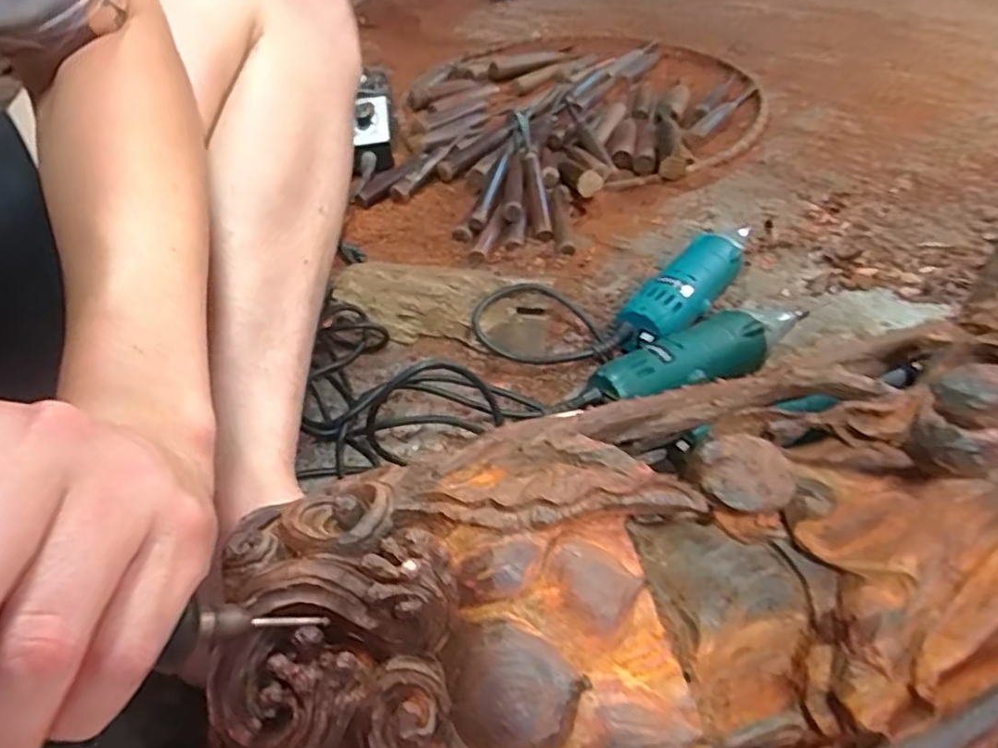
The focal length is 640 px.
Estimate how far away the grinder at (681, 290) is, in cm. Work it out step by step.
Edge pixels: (623, 344), (747, 235)
True size: about 15.4 cm
Size in pixels = sqrt((747 - 623)^2 + (344 - 235)^2) = 165 px
Distance from the camera = focal length * true size / size in pixels = 640 * 15.4 / 165 = 59.7 cm
